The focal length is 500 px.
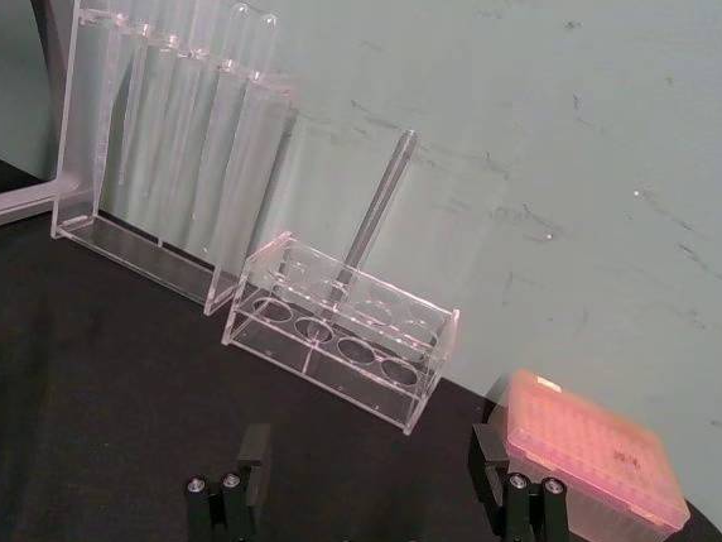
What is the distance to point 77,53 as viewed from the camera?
0.353 m

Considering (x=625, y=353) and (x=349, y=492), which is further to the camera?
(x=625, y=353)

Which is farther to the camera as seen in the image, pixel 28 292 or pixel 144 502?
pixel 28 292

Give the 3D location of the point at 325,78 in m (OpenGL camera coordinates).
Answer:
(-0.028, 0.147, -0.382)

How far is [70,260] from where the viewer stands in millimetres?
386

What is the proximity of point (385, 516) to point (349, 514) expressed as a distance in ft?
0.079

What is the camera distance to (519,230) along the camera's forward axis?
380mm

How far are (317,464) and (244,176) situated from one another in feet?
0.800

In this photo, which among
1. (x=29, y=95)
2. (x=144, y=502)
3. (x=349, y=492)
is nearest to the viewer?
(x=144, y=502)

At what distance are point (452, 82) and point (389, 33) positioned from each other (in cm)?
5.7

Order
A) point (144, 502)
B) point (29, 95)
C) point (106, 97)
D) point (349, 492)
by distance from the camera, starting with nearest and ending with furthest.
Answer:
point (144, 502) → point (349, 492) → point (106, 97) → point (29, 95)

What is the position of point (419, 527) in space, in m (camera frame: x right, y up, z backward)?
(0.036, -0.158, -0.302)

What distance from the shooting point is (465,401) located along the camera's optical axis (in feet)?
1.384

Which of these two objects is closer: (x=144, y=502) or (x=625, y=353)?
(x=144, y=502)

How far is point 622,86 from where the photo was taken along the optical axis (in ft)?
1.085

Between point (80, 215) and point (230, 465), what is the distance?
0.275m

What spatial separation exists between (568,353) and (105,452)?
33.8 cm

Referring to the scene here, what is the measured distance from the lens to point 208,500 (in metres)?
0.130

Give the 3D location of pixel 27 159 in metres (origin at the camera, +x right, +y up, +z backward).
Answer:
(-0.336, 0.112, -0.490)

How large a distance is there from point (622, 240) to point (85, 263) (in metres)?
0.411

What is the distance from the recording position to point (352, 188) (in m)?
0.406

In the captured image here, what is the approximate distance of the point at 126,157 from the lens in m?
0.448

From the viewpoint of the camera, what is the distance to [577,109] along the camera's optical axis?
342mm
